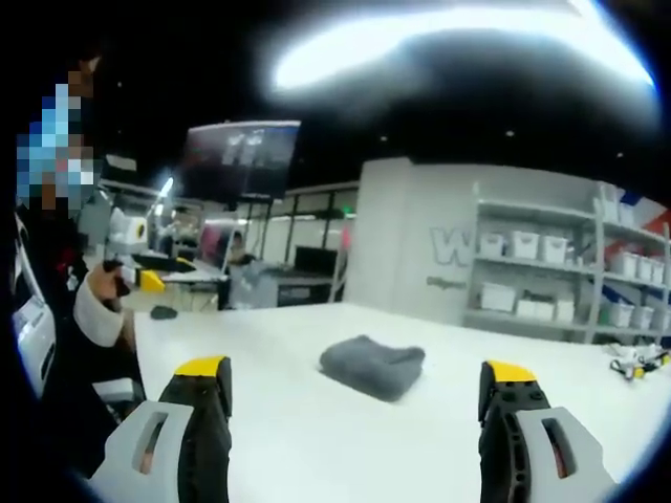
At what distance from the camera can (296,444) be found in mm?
215

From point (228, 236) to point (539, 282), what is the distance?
3021mm

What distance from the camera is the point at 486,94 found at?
1.429 meters

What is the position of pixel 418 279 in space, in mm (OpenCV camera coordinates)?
(904, 239, 2812)

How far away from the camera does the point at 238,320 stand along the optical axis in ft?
2.227

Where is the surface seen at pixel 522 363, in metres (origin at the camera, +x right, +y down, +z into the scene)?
(0.577, 0.341, 0.516)

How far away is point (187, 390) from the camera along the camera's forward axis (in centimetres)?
6.1

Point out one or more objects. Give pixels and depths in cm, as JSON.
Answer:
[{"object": "towel", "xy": [373, 365], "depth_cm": 42.0}]

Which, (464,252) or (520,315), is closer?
(520,315)

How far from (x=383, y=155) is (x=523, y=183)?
2.108 meters

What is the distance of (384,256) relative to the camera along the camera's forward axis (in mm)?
2953

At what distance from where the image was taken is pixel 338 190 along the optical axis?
4.229m

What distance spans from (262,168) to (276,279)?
1.766 metres

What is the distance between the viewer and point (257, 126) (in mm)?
733

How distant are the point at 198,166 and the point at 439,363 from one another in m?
1.166

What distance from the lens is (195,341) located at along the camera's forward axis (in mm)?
436

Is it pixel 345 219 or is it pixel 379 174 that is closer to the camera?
pixel 379 174
